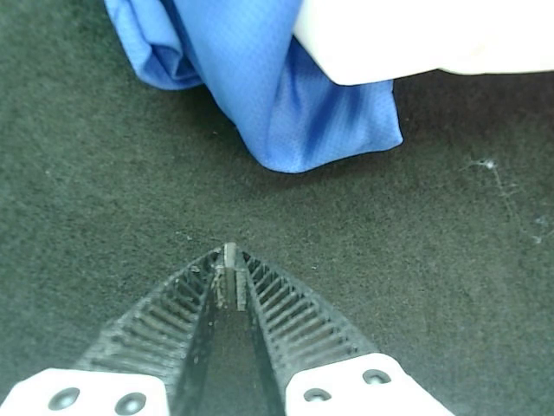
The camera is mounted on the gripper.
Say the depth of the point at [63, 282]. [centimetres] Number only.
16.4

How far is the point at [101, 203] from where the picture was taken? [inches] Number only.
6.4

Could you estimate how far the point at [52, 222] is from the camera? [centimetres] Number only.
16.4

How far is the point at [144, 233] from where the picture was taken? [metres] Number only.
0.164

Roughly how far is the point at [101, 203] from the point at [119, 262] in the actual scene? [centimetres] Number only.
2.5

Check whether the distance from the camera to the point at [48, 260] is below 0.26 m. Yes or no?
yes

